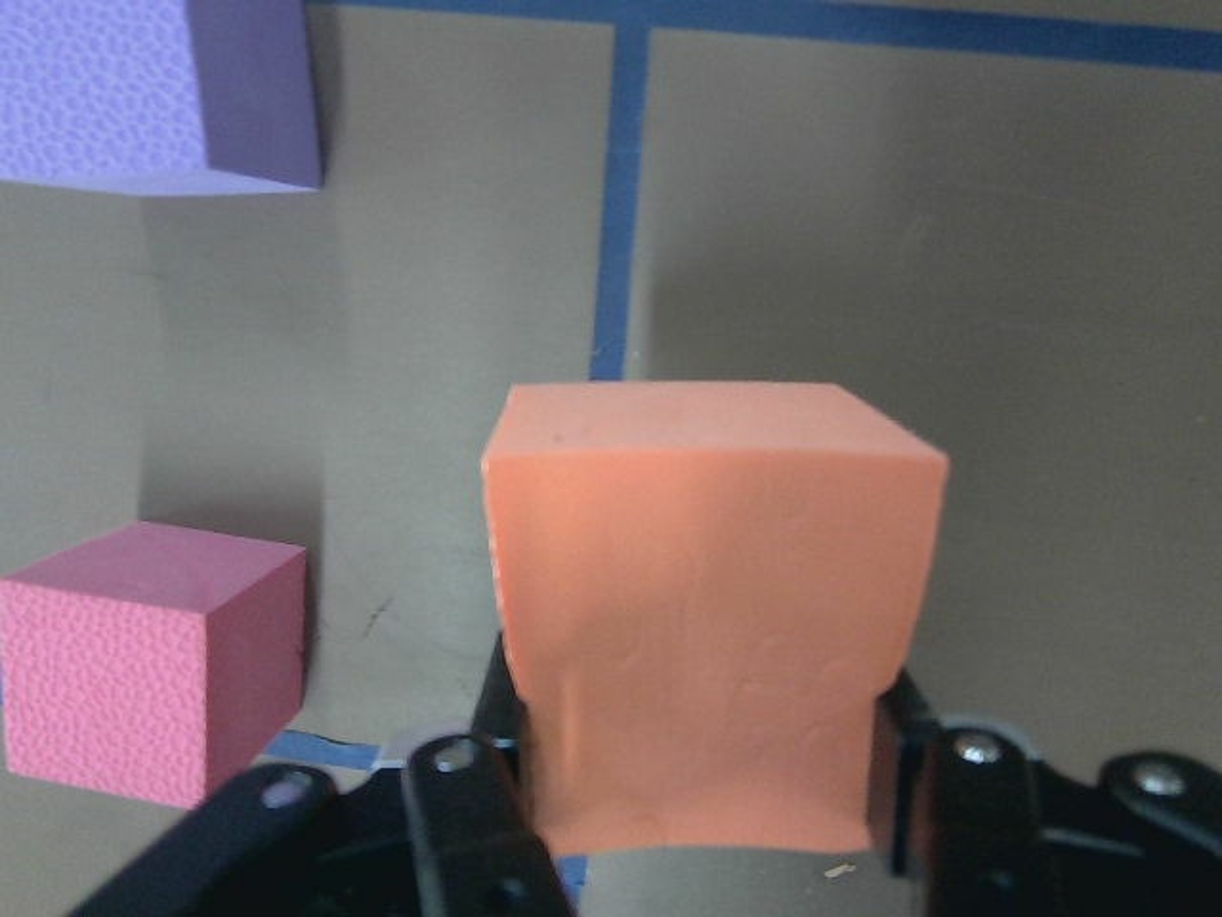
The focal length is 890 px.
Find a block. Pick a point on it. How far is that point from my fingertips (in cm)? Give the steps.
Where the fingertips would meet: at (690, 672), depth ≈ 15.9 cm
Block: at (715, 545), depth ≈ 12.0 cm
Ahead = object depth − fingertip depth = 12.0 − 15.9 = -3.9 cm
Right of the fingertips ≈ 0.0 cm
Down from the fingertips ≈ -2.7 cm
Straight-line distance = √(ahead² + right² + down²) = √((-3.9)² + 0.0² + (-2.7)²) = 4.7 cm
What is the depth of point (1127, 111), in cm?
23.5
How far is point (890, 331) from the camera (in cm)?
25.4
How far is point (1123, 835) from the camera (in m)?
0.098
